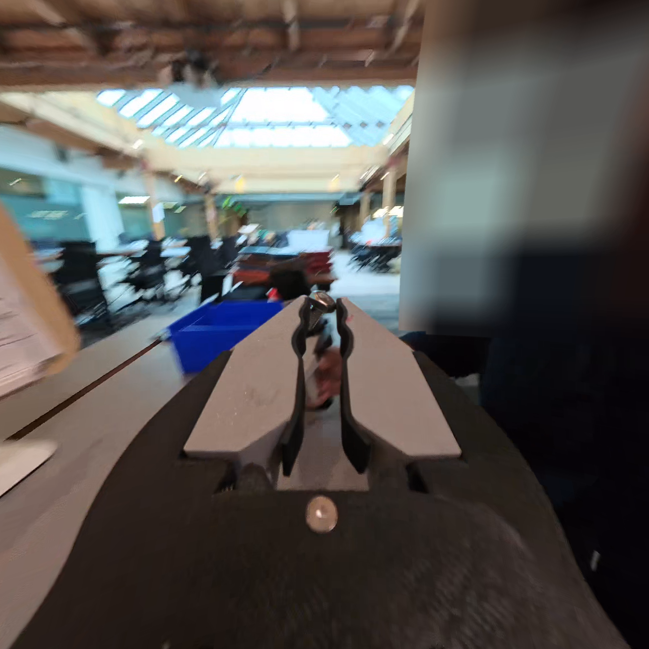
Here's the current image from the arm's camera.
What's the z-distance of the silver bolt located at (320, 309) from the camera? Reply in plain English. -> From the lens, the silver bolt located at (320, 309) is about 160 millimeters away.
What's the z-distance of pixel (119, 327) from the camera? Reply in plain English. -> From the lens, pixel (119, 327) is about 3130 millimeters away.
What's the z-distance of pixel (189, 464) from the camera? Reply in plain English. -> From the lens, pixel (189, 464) is about 62 millimeters away.
